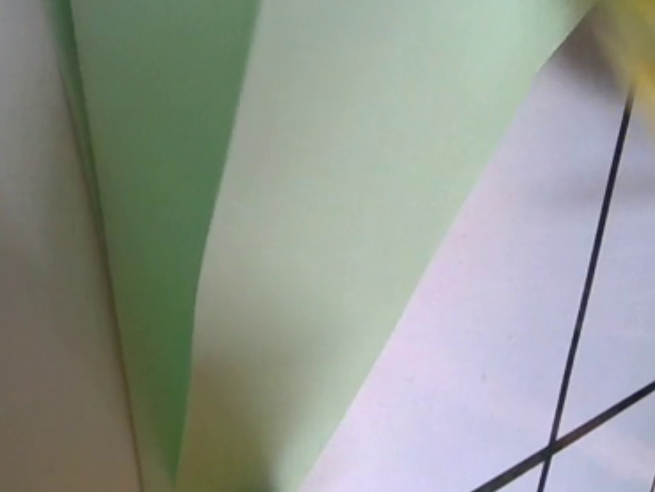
- closer one (the surface at [105, 352], the surface at [618, 311]): The surface at [105, 352].
- the paper located at [350, 171] distance from viewpoint: 70mm.
- depth of the surface at [263, 457]: 86mm.
- the surface at [464, 249] depth value: 117mm.
- range to the surface at [29, 118]: 58mm.
